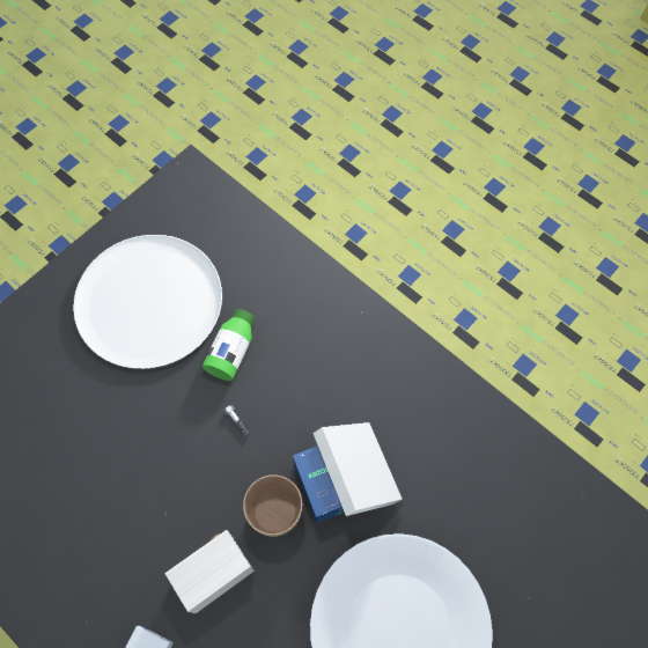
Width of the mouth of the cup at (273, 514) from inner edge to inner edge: 7.0 centimetres
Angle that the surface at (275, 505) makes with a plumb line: 90 degrees
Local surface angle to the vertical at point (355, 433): 45 degrees
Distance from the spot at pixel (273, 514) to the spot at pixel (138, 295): 37.9 centimetres
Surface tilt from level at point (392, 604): 0 degrees
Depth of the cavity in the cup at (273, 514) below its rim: 5.4 centimetres
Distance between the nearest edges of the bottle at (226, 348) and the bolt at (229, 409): 3.5 centimetres
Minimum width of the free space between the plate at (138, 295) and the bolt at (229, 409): 9.6 centimetres
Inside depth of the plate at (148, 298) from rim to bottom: 1.3 centimetres
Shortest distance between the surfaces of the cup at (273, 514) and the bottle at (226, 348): 15.2 centimetres
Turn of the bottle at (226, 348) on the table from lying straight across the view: 69 degrees
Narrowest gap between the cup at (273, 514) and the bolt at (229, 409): 7.7 centimetres
